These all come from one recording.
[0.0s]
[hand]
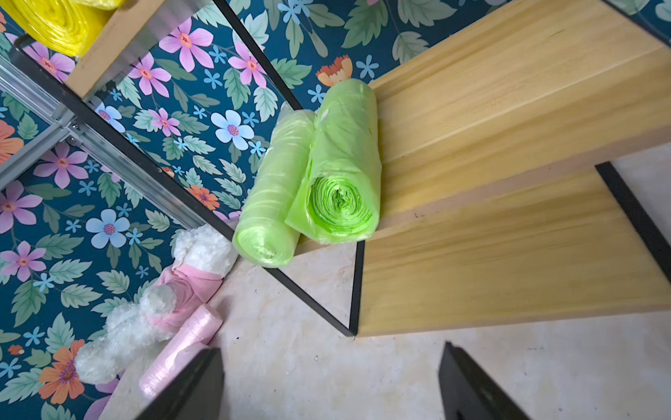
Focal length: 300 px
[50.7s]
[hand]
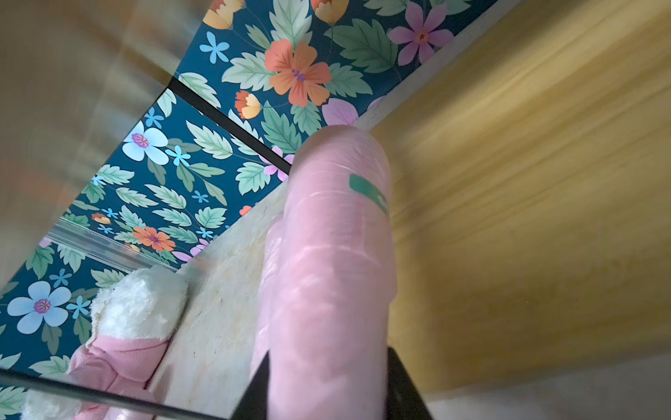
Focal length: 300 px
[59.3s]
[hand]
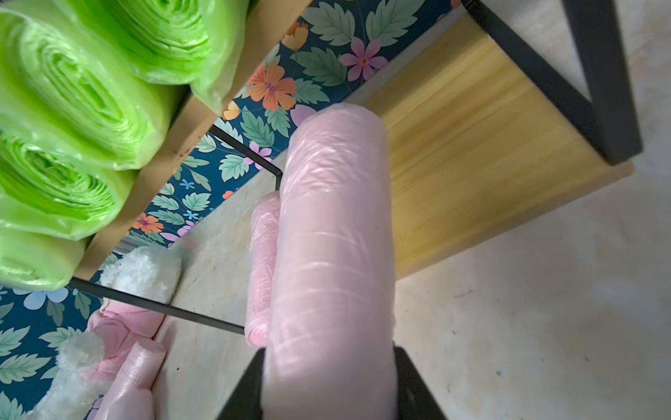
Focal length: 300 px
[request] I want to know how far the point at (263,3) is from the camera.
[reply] The depth is 8.5 centimeters.
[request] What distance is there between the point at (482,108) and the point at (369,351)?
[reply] Roughly 20.2 centimeters.
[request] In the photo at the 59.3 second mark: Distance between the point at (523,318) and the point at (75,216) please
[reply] It comes to 22.7 centimeters.
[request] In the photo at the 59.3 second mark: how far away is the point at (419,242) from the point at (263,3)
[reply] Approximately 17.2 centimeters.
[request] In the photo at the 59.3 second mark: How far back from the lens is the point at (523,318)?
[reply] Around 16.6 centimeters.
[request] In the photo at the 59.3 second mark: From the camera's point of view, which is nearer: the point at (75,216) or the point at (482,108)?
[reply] the point at (75,216)
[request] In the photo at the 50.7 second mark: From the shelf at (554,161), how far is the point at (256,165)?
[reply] It comes to 38.4 centimeters.
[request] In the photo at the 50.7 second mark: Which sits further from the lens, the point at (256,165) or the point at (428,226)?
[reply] Farther: the point at (256,165)
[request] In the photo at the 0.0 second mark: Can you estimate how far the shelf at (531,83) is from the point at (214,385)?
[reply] It comes to 23.5 centimeters.
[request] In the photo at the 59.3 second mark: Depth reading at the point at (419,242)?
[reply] Somewhere near 21.6 centimeters.
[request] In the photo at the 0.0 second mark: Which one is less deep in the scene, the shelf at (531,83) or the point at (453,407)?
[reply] Looks like the point at (453,407).
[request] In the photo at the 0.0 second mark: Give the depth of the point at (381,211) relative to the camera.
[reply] 21.1 centimeters, roughly.
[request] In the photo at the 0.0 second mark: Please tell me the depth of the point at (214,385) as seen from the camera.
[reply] Depth: 9.3 centimeters.
